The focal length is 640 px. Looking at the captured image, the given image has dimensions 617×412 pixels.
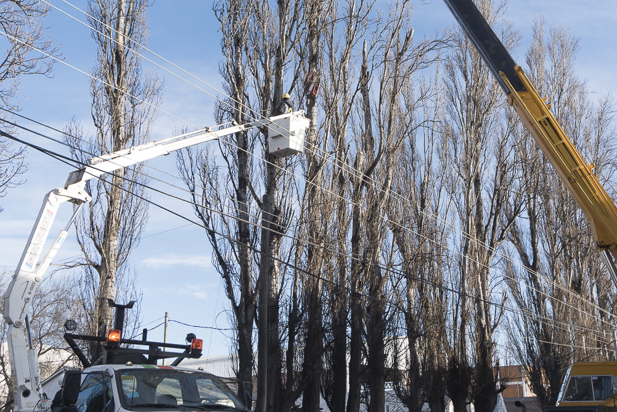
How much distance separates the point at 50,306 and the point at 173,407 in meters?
33.1

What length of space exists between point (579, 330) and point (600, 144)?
9315mm

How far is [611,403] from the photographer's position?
13.0 meters

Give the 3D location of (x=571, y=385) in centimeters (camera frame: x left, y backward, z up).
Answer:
(-594, -1399, -405)

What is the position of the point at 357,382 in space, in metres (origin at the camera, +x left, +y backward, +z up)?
(-1.38, -17.61, -4.90)

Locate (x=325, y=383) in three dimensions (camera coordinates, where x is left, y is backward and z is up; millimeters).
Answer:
(-498, -17828, -4959)

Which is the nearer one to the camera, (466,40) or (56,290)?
(466,40)

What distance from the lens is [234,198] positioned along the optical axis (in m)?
15.9

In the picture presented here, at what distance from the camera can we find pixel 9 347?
29.2 ft

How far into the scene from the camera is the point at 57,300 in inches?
1320

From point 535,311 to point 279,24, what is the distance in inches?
587

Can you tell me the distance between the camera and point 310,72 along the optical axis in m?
17.2

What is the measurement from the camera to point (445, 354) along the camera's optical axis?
20.4m

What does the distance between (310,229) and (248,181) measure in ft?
6.52

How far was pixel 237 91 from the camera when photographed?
16.5 metres

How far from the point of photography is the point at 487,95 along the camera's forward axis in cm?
2404

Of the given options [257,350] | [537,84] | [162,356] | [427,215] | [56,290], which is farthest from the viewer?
[56,290]

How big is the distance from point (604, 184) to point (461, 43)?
997 cm

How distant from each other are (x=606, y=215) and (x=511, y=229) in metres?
12.0

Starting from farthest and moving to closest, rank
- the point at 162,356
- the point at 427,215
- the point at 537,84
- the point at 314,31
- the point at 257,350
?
the point at 537,84
the point at 427,215
the point at 314,31
the point at 257,350
the point at 162,356

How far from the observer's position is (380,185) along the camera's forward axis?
18.4 metres

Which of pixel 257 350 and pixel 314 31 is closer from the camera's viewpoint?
pixel 257 350

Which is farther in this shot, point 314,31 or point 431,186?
point 431,186
